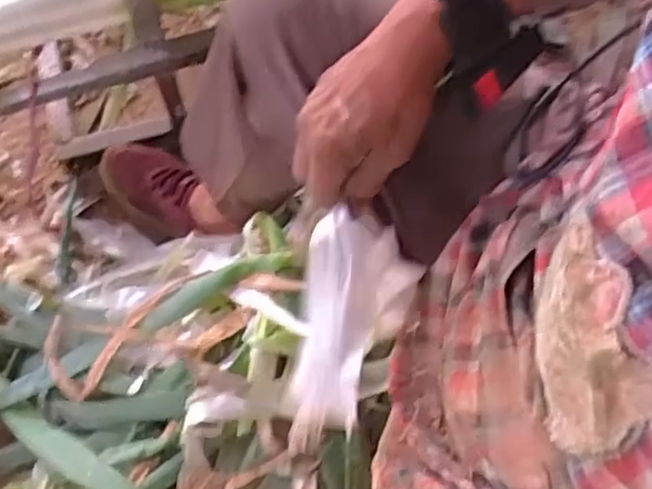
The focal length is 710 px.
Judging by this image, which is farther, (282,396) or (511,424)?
(282,396)

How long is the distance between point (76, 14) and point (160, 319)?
30.1cm

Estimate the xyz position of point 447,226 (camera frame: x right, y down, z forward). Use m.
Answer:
(0.088, -0.013, 0.516)

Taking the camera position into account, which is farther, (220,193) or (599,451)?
(220,193)

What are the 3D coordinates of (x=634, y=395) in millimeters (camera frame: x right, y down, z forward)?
(116, 57, 273)

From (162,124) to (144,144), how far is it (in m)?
0.042

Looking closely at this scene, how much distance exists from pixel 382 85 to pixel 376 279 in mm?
125

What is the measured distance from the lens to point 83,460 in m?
0.625

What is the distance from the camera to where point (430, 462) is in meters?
0.451

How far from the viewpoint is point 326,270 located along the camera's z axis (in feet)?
1.490

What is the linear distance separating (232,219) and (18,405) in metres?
0.286

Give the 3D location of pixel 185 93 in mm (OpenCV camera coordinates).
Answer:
(-167, -180, 842)

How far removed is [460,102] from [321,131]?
93 millimetres

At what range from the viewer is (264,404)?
592 mm

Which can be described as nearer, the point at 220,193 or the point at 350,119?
the point at 350,119

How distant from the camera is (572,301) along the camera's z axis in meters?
0.286

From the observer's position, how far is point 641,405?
27.2 centimetres

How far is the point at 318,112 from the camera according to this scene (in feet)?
1.439

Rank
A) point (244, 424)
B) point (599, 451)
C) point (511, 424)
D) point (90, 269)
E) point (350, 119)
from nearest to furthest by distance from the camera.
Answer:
point (599, 451), point (511, 424), point (350, 119), point (244, 424), point (90, 269)

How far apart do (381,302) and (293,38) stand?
191 millimetres

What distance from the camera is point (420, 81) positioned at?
416 millimetres

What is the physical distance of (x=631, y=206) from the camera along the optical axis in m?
0.252

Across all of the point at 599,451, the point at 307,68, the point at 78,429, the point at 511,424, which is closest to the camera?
the point at 599,451
